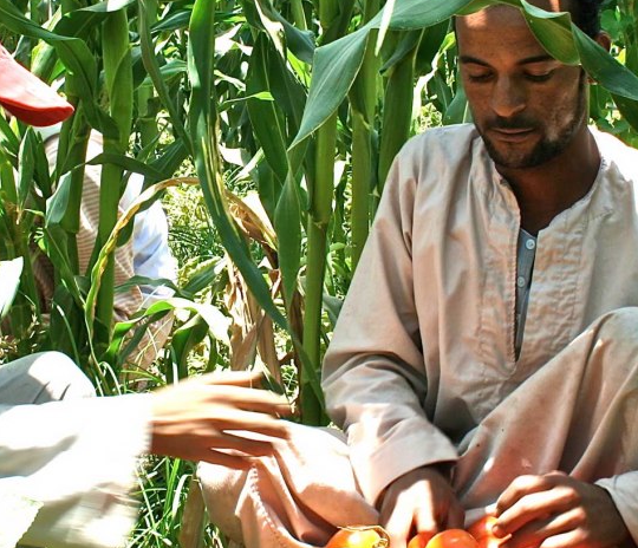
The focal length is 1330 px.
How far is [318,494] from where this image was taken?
7.40ft

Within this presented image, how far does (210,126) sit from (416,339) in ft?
1.85

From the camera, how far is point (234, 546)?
2.39m

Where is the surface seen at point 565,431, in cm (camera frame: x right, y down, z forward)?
(39, 25, 217)

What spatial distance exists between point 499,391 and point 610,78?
2.77ft

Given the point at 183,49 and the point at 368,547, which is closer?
the point at 368,547

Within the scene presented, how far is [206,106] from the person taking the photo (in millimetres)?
2197

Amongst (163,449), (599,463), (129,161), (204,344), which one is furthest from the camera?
(204,344)

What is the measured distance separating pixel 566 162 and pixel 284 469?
0.72 metres

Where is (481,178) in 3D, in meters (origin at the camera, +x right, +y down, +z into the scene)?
(0.29, -0.17, 2.38)

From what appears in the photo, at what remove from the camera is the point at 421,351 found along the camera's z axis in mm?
2484

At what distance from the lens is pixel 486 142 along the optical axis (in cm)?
230

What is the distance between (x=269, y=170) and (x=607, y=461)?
0.90m

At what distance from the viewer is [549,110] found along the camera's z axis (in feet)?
7.35

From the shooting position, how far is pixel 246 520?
2.25 meters

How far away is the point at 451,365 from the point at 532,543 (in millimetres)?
413

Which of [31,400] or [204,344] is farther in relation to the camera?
[204,344]

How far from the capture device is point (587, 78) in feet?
7.61

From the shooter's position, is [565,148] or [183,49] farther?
[183,49]

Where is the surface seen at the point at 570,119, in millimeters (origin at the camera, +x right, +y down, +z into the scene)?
(422, -260, 2267)

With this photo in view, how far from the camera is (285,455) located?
88.3 inches

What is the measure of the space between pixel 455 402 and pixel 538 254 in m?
0.30

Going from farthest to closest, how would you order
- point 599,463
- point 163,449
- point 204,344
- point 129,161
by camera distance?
point 204,344
point 129,161
point 599,463
point 163,449
